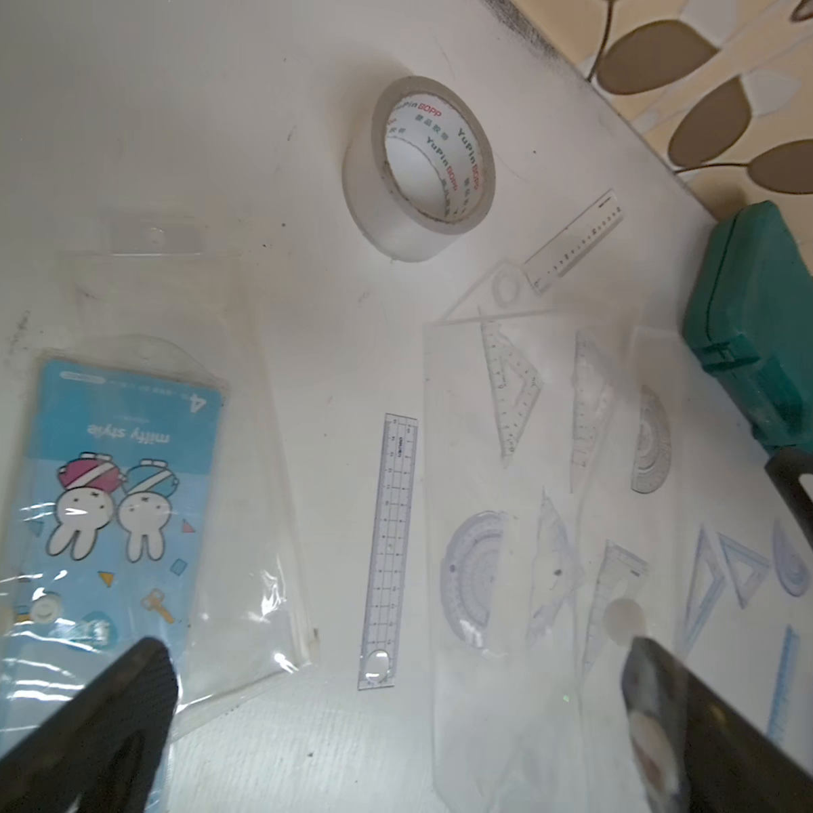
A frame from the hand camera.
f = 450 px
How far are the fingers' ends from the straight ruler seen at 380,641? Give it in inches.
8.4

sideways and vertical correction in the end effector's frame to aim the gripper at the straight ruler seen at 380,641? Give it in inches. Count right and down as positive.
[-0.4, +6.6]

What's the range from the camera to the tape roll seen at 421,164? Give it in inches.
13.4

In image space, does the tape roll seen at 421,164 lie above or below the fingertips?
above

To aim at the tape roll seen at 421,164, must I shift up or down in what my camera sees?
up

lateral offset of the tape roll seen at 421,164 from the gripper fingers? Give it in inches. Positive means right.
+0.7

